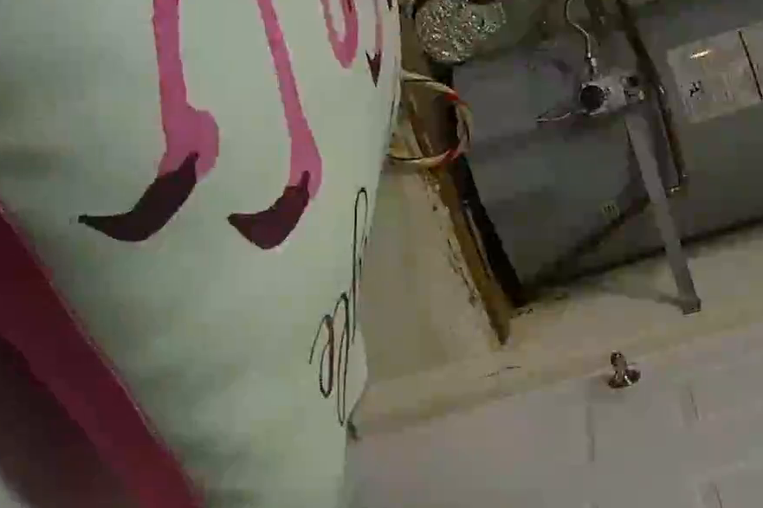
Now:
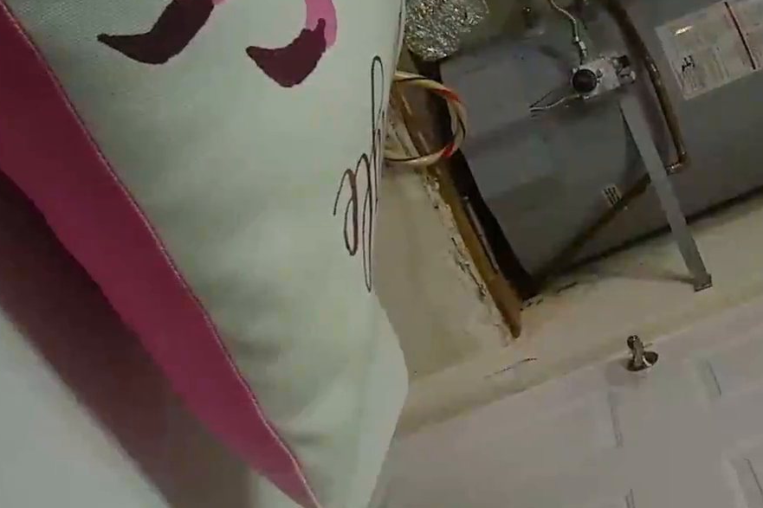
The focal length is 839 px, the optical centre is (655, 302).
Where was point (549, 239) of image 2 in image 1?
[544, 250]
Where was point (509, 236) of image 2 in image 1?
[505, 244]
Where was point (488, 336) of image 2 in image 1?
[475, 340]
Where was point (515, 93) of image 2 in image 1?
[523, 104]
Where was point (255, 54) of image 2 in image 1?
moved
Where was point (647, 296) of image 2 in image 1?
[636, 314]
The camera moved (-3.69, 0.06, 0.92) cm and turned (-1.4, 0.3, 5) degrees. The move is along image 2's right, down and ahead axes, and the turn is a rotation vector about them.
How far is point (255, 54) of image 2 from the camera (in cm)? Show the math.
Match in image 1: it moved, so can't triangulate
Estimated depth: about 27.9 cm
